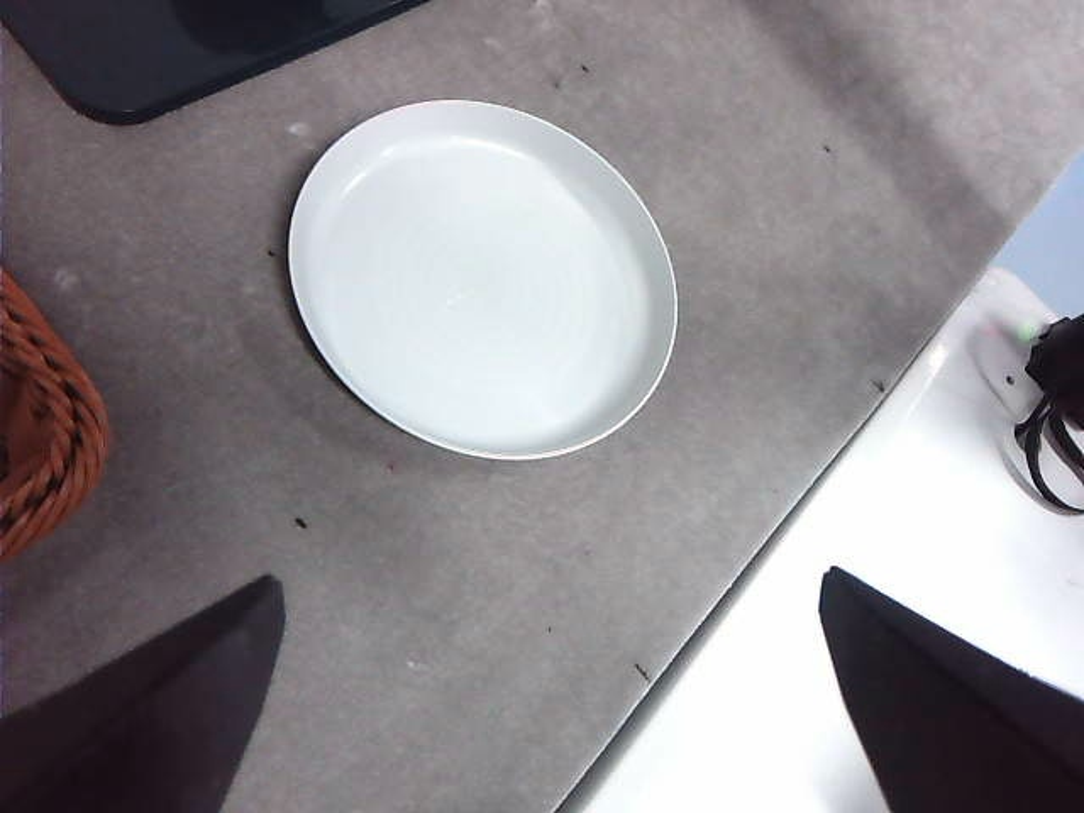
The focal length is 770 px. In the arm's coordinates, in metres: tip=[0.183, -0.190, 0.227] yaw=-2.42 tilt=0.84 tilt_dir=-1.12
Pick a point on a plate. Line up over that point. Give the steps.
Plate: pixel (483, 282)
Spot straight below the gripper: (408, 700)
Gap right in the image ~ 0.018 m
Gap up in the image ~ 0.188 m
Image right, in the arm's axes = (cos(yaw), sin(yaw)) = (cos(-2.42), sin(-2.42)) = (-0.751, -0.661)
Image up, in the arm's axes = (-sin(yaw), cos(yaw)) = (0.661, -0.751)
Move = gap right * image right + gap up * image up = 0.018 * (-0.751, -0.661) + 0.188 * (0.661, -0.751) = (0.111, -0.153) m
Target = tip + move = (0.183, -0.190) + (0.111, -0.153) = (0.294, -0.343) m
Length of the move = sqrt(0.111**2 + (-0.153)**2) = 0.189 m
Lined up before the move (within 0.02 m)? 0.189 >= 0.02, so no
